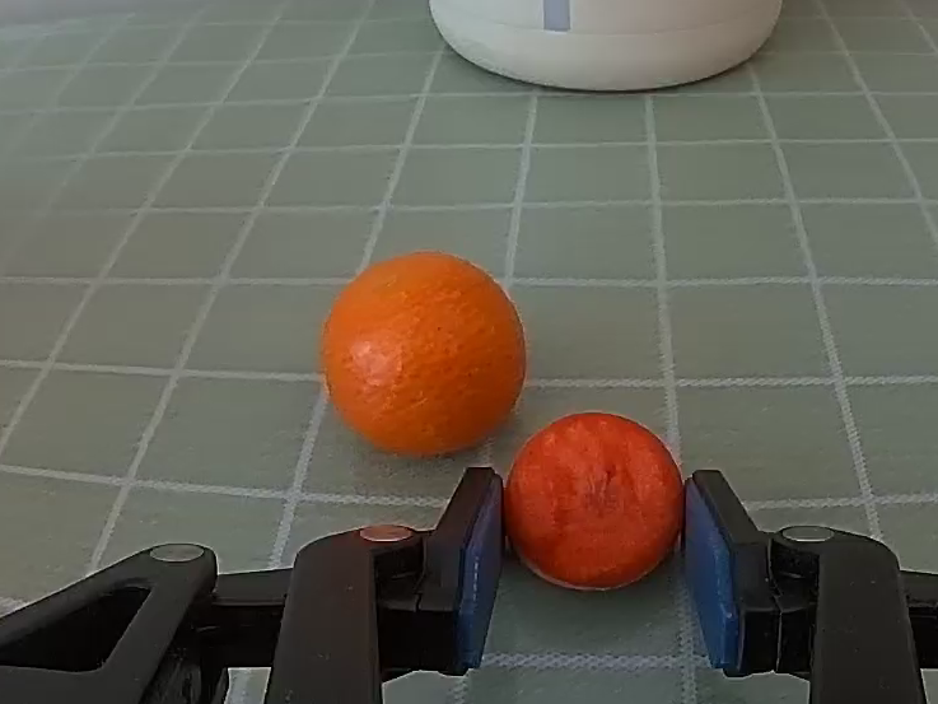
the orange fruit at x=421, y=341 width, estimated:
3.8 cm
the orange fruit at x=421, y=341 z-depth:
16.6 cm
